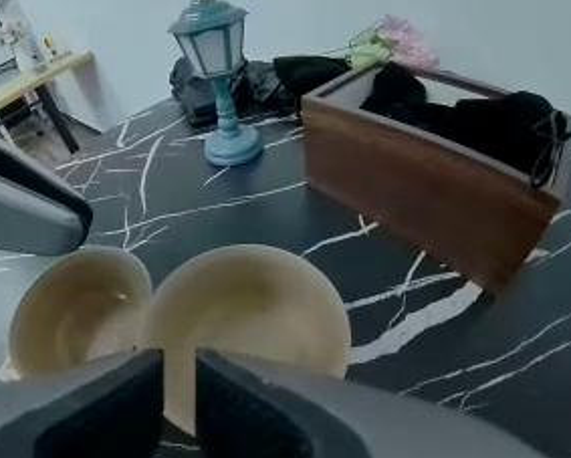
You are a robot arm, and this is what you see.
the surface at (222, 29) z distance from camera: 250 millimetres
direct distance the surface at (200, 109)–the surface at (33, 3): 2143 millimetres
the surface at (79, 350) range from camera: 196 millimetres
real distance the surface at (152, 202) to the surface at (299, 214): 167 millimetres
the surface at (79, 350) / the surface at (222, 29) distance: 314 millimetres
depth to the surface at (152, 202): 323 millimetres
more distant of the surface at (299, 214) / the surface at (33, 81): the surface at (33, 81)
